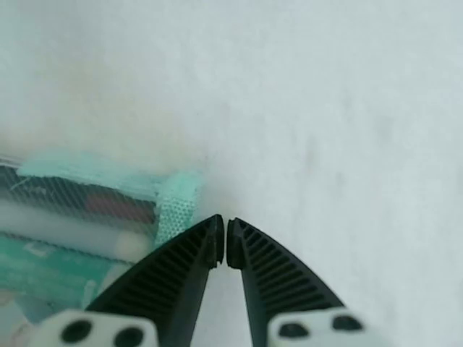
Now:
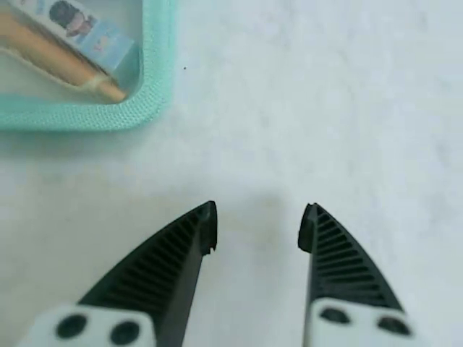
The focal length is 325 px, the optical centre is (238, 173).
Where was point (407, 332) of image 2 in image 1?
on the gripper
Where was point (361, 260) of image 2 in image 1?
on the gripper
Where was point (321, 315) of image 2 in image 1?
on the gripper
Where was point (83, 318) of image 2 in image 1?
on the gripper
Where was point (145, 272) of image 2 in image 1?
on the gripper
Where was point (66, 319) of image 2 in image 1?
on the gripper
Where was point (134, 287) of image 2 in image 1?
on the gripper
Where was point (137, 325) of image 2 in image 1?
on the gripper
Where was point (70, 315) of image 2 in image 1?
on the gripper
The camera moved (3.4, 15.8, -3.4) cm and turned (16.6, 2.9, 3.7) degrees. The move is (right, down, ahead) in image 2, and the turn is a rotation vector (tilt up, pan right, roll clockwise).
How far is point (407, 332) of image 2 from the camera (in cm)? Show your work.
Same point in image 1: it moves with the camera, so can't triangulate
Depth ≈ 7.2 cm
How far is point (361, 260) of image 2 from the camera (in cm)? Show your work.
Same point in image 1: it moves with the camera, so can't triangulate
Depth ≈ 10.0 cm
